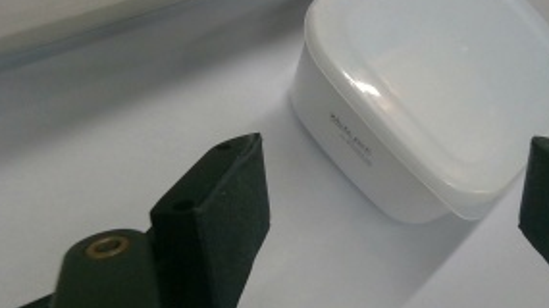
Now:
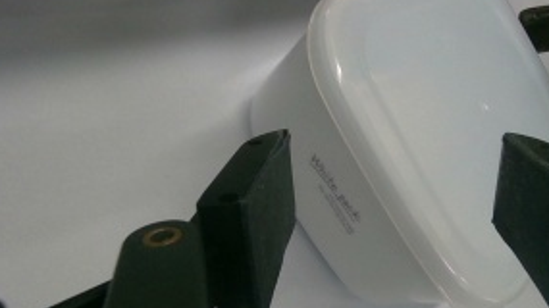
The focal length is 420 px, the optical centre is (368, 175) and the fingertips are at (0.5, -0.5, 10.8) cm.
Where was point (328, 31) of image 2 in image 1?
[317, 30]
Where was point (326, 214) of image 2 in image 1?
[351, 155]
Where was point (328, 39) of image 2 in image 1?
[317, 32]
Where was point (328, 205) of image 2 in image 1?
[350, 147]
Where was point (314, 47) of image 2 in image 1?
[310, 40]
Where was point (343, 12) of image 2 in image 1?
[328, 10]
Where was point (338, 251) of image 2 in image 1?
[367, 182]
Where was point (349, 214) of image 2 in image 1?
[364, 151]
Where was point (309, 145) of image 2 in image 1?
[325, 107]
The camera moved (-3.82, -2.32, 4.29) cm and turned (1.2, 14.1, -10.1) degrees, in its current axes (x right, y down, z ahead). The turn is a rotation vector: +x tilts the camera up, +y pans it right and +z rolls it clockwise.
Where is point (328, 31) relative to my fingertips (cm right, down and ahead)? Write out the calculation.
In image 1: (317, 30)
Lens distortion: small
Corrected for the turn = (317, 30) rotated by (-1.2, -14.1, 10.1) degrees = (236, 16)
Parallax in x = 236 - 328 = -92 px
Pixels from centre = 236 - 368 = -132 px
Depth = (focal length * move right - pixels from centre * move ahead) / parallax = (420 * (-3.82) - (-132) * 4.29) / (-92) = (-1604.4 - (-566.28)) / (-92) = -1038.12 / (-92) = 11.3 cm
Right of the camera = (x - centre x) * depth / focal length = (328 - 368) * 11.3 / 420 = -1.1 cm
Down from the camera = (y - centre y) * depth / focal length = (31 - 175) * 11.3 / 420 = -3.9 cm
Offset = (right, down, depth) - fingertips = (-1.1, -3.9, 11.3) - (0.5, -0.5, 10.8) = (-1.6, -3.4, 0.5) cm
Between the fingers? no
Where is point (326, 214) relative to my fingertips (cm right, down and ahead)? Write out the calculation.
In image 1: (351, 155)
Lens distortion: small
Corrected for the turn = (351, 155) rotated by (-1.2, -14.1, 10.1) degrees = (248, 151)
Parallax in x = 248 - 326 = -78 px
Pixels from centre = 248 - 368 = -120 px
Depth = (focal length * move right - pixels from centre * move ahead) / parallax = (420 * (-3.82) - (-120) * 4.29) / (-78) = (-1604.4 - (-514.8)) / (-78) = -1089.6 / (-78) = 14.0 cm
Right of the camera = (x - centre x) * depth / focal length = (326 - 368) * 14.0 / 420 = -1.4 cm
Down from the camera = (y - centre y) * depth / focal length = (214 - 175) * 14.0 / 420 = 1.3 cm
Offset = (right, down, depth) - fingertips = (-1.4, 1.3, 14.0) - (0.5, -0.5, 10.8) = (-1.9, 1.8, 3.2) cm
Between the fingers? no
